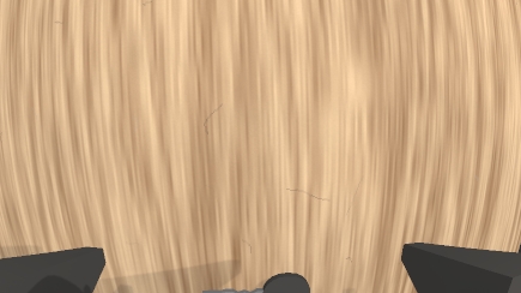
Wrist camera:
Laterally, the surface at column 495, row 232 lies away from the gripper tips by 6 inches to the right.
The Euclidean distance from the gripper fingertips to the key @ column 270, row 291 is 2 inches.
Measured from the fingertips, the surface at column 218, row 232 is 2 inches away.
